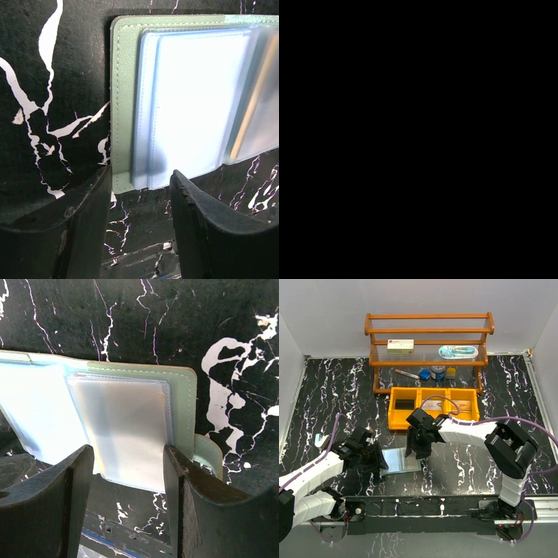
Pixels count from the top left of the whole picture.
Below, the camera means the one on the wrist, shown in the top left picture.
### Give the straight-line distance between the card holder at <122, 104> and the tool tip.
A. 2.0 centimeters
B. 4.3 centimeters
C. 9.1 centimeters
B

